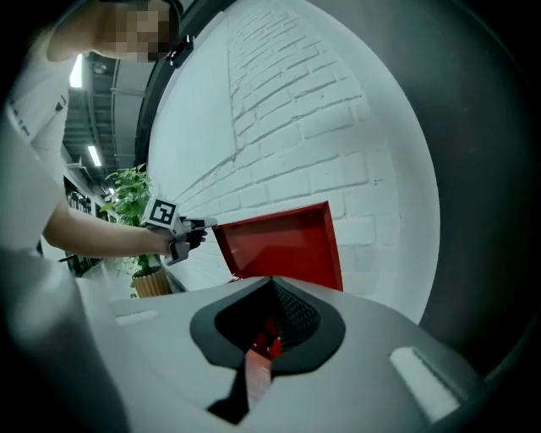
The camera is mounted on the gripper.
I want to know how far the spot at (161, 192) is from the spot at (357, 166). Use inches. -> 65.6 inches
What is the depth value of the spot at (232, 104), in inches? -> 14.5 inches
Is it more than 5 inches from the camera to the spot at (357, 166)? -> Yes
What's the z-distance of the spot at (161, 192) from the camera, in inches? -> 44.5 inches
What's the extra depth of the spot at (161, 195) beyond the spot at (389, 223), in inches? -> 37.7 inches
